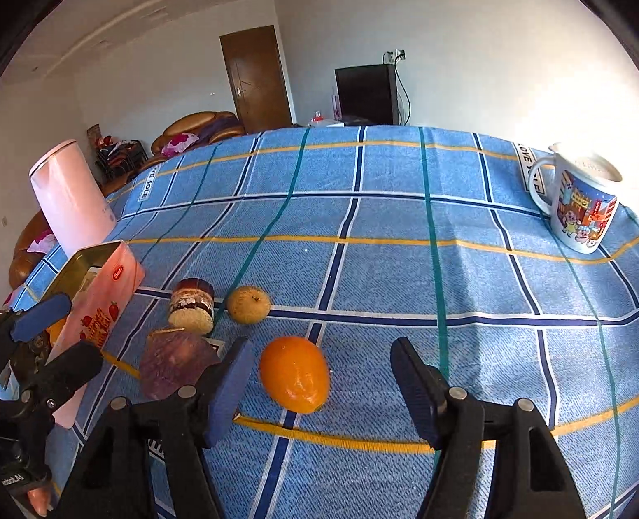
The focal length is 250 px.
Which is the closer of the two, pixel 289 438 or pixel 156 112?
pixel 289 438

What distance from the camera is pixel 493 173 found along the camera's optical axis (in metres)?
0.24

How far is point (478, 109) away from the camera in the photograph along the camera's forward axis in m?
0.85

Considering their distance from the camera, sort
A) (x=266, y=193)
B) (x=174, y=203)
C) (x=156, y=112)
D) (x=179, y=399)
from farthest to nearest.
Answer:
(x=156, y=112) > (x=174, y=203) > (x=266, y=193) > (x=179, y=399)

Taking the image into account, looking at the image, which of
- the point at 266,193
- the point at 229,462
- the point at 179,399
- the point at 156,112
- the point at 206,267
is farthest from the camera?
the point at 156,112

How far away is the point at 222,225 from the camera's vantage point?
27.4cm

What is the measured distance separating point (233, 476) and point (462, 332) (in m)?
0.15

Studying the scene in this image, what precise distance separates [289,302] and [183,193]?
29.3cm

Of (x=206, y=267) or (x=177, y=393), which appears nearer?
(x=177, y=393)

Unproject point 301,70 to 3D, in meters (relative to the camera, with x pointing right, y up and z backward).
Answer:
(-0.248, 2.626, -2.780)

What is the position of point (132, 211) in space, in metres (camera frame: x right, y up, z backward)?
(-0.355, 0.098, -0.380)

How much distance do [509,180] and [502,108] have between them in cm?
92.7

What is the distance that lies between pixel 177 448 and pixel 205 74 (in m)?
4.52

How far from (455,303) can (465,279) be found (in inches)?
0.97

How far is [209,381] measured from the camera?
75 mm

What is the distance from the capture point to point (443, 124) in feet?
3.68

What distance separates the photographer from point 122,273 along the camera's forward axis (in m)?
0.20

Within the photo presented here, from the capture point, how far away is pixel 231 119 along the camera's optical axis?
300.5 centimetres

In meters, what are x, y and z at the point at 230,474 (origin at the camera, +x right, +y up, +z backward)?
(-0.047, -0.111, -0.090)

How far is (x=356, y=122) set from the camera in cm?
171.6

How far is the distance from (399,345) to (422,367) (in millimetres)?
16

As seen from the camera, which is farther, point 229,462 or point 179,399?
point 229,462

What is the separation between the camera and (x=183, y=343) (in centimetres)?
10.9
